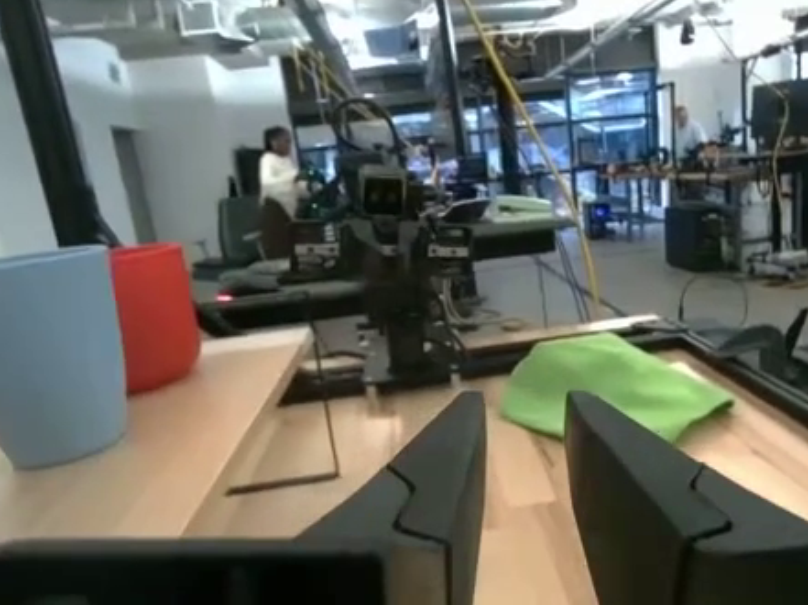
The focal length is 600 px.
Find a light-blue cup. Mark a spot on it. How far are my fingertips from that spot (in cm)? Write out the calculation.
Where the fingertips would meet: at (536, 412), depth ≈ 10.9 cm
Light-blue cup: at (28, 305), depth ≈ 26.8 cm
Ahead = object depth - fingertip depth = 26.8 - 10.9 = 15.9 cm
Right of the fingertips ≈ -21.6 cm
Down from the fingertips ≈ -2.1 cm
Distance = sqrt(ahead^2 + right^2 + down^2) = sqrt(15.9^2 + (-21.6)^2 + (-2.1)^2) = 26.9 cm
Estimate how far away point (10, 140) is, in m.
3.990
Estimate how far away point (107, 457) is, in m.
0.292
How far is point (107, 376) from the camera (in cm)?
30.6
